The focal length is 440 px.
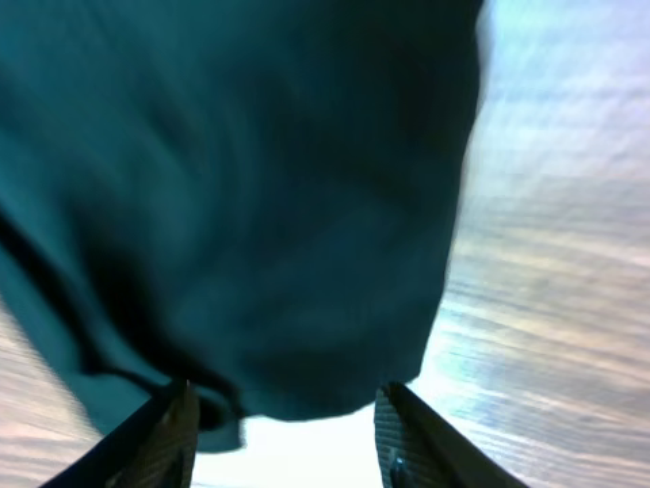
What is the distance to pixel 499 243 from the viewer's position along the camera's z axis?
0.165 metres

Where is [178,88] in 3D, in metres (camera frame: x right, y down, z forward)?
(-0.054, -0.057, 0.156)

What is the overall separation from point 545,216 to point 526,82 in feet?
0.151

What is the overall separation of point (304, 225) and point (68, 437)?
207mm

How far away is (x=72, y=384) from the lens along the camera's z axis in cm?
22.6

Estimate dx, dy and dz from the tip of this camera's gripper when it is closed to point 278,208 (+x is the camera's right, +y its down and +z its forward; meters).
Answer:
(-0.009, -0.048, 0.072)

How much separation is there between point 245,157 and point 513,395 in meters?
0.145

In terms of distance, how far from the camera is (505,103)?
0.147m

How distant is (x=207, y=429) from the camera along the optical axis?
8.68 inches

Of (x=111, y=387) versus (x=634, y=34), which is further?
(x=111, y=387)

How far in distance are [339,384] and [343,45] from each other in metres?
0.139

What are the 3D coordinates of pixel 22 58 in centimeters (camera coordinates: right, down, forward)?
(-12.0, -7.3, 16.2)

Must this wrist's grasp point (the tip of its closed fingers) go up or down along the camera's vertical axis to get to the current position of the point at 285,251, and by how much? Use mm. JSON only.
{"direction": "up", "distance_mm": 32}

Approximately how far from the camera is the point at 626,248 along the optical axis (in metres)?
0.159

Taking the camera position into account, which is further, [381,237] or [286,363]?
[286,363]

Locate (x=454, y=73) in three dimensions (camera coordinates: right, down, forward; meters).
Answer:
(0.041, -0.055, 0.145)

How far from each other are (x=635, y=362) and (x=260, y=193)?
6.08 inches

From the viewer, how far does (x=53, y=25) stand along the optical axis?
0.506ft

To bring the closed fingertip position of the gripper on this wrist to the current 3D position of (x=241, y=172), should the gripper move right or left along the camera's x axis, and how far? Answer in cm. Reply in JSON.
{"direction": "left", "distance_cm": 2.2}

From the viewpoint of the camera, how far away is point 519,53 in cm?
14.1

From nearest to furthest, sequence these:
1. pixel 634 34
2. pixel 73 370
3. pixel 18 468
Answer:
1. pixel 634 34
2. pixel 73 370
3. pixel 18 468

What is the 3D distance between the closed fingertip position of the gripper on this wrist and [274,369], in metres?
0.108

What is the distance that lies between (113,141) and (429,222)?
128 millimetres

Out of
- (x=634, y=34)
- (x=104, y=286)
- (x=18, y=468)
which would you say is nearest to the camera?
(x=634, y=34)

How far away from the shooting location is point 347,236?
0.169m

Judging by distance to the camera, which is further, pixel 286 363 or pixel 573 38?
pixel 286 363

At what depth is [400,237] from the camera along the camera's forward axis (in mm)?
168
